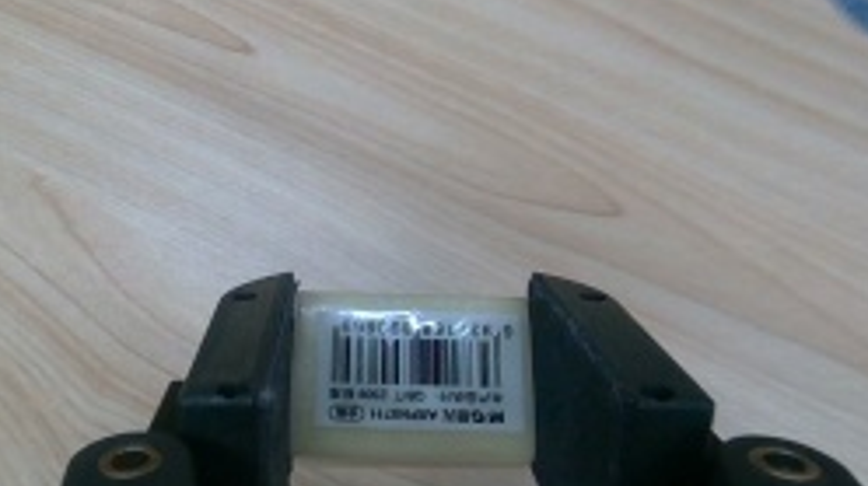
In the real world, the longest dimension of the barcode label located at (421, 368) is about 0.03 meters.
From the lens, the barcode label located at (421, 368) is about 0.10 meters away.
